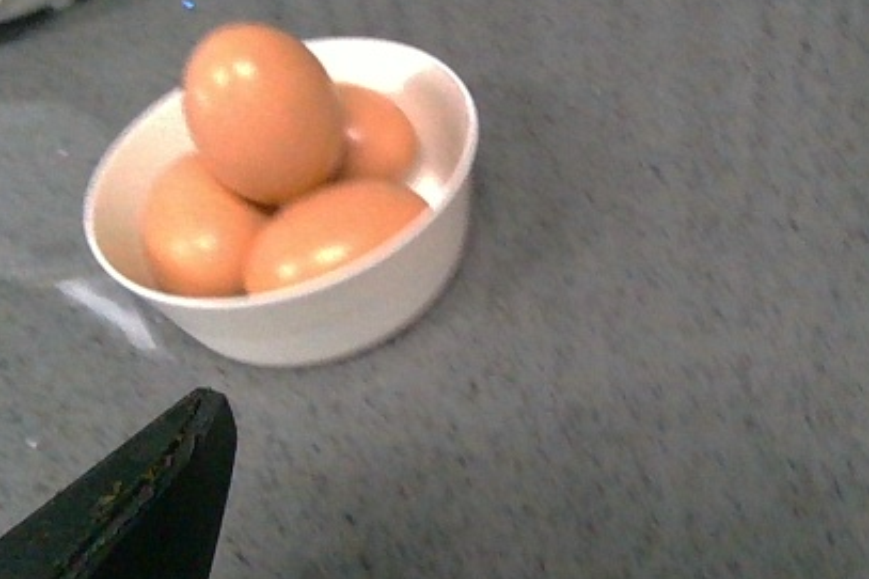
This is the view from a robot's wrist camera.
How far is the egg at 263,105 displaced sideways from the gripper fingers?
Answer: left 69 mm
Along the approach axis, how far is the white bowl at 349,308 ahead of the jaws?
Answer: 111 mm
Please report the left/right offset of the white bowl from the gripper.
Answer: left 47 mm
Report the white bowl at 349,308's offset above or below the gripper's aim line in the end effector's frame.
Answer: down 66 mm
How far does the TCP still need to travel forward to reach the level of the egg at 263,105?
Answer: 136 mm
